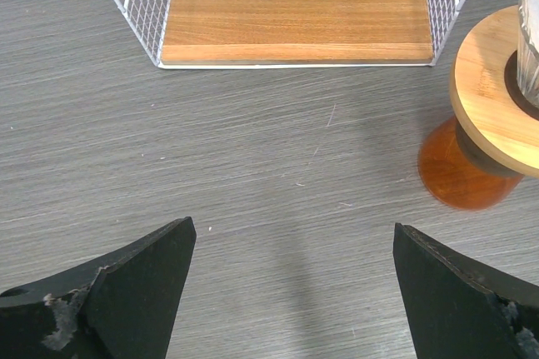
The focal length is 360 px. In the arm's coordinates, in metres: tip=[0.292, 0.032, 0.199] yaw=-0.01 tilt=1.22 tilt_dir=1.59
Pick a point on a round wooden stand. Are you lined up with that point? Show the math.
Round wooden stand: pixel (523, 147)
Spot straight below the gripper: (311, 276)
Error right in the image ≈ 0.128 m
Error up in the image ≈ 0.058 m
Image right, in the arm's axes = (cos(yaw), sin(yaw)) = (cos(-0.01), sin(-0.01)) = (1.000, -0.010)
Image up, in the arm's axes = (-sin(yaw), cos(yaw)) = (0.010, 1.000)
Move = error right · image right + error up · image up = 0.128 · (1.000, -0.010) + 0.058 · (0.010, 1.000) = (0.129, 0.057) m
New position = tip + move = (0.292, 0.032) + (0.129, 0.057) = (0.421, 0.089) m
Length of the move = √(0.129² + 0.057²) = 0.141 m
Lined up (within 0.02 m)? 0.141 ≥ 0.02, so no
